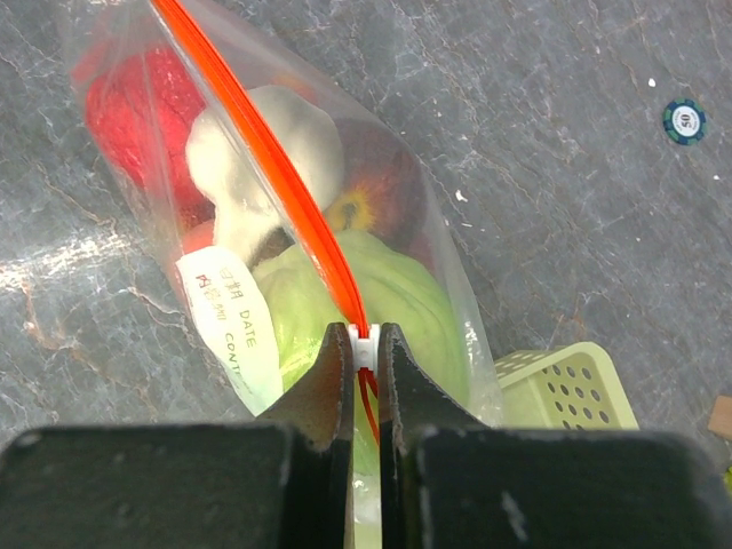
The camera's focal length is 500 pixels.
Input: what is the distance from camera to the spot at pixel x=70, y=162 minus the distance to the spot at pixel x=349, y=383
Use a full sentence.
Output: The additional distance from the camera to the spot at pixel x=70, y=162, beyond the spot at pixel x=349, y=383, is 232 millimetres.
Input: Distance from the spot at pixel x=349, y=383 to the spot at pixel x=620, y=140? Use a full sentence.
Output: From the spot at pixel x=620, y=140 to the spot at pixel x=349, y=383 it is 393 millimetres.
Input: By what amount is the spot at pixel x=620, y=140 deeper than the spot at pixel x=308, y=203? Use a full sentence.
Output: The range offset of the spot at pixel x=620, y=140 beyond the spot at pixel x=308, y=203 is 267 millimetres.
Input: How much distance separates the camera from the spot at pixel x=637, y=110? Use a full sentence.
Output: From where the picture was taken, the spot at pixel x=637, y=110 is about 407 millimetres away.
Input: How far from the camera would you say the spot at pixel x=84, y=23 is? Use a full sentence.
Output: In camera coordinates, the spot at pixel x=84, y=23 has a depth of 334 millimetres.
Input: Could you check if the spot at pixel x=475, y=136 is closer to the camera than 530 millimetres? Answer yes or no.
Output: yes
